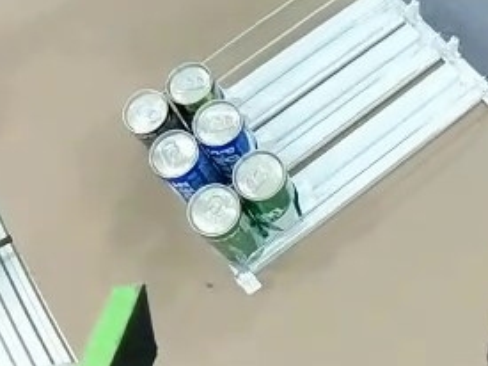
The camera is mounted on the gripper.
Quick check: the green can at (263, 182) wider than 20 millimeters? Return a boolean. true
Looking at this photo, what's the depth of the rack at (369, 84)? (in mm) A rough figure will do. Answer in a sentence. That's 784 millimeters.
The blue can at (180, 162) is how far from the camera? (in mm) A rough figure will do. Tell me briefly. 621 millimeters or so.
